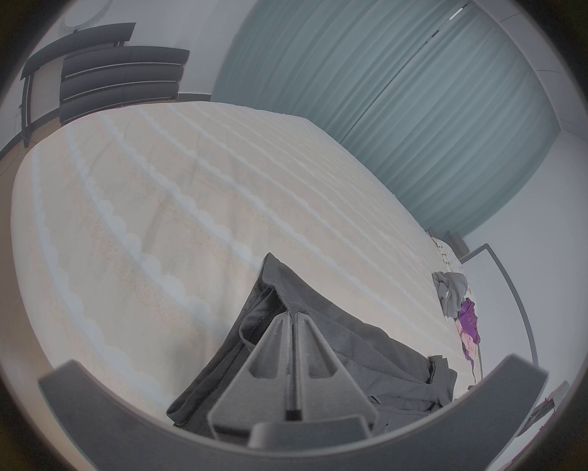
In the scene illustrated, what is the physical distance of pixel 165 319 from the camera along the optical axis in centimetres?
9.6

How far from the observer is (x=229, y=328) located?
0.394 feet

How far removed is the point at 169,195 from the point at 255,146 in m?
0.244

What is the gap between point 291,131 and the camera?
0.577 m

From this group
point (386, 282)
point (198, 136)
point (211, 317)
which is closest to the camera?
point (211, 317)

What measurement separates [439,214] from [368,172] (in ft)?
3.465

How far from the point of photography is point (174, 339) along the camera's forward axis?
9.1 cm

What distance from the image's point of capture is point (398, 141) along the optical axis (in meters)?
1.090

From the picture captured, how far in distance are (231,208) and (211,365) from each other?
0.169m

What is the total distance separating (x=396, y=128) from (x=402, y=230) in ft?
3.482

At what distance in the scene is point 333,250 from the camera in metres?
0.260

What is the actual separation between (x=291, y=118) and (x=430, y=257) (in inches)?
43.14

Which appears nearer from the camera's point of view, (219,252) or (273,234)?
(219,252)

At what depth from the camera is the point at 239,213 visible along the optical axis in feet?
0.647

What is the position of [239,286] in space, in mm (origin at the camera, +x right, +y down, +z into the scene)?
(-53, 50, 148)

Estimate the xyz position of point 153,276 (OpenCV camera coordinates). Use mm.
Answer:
(-120, 35, 106)

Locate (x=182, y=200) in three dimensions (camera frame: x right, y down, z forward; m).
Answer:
(-0.130, -0.042, 0.161)

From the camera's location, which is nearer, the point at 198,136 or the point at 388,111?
the point at 198,136

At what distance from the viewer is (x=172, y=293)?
11.0 cm

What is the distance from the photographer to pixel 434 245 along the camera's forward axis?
105.4 centimetres

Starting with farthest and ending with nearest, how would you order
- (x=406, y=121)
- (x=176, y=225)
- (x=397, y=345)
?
(x=406, y=121) → (x=397, y=345) → (x=176, y=225)

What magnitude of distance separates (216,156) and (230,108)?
340mm

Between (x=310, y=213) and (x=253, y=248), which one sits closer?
(x=253, y=248)
